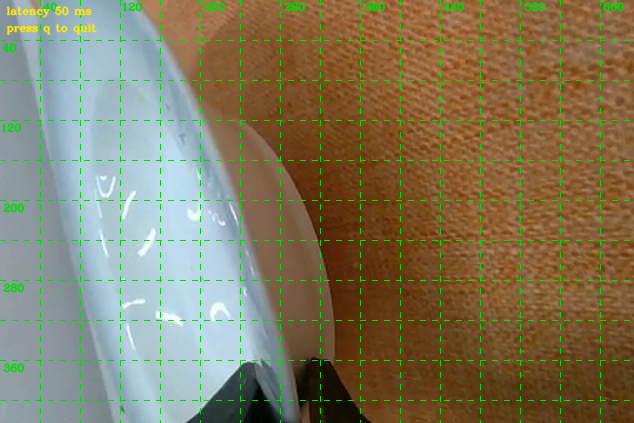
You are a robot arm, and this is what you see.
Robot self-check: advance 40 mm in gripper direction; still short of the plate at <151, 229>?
Yes.
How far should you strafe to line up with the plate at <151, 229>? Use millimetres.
52 mm to the left.
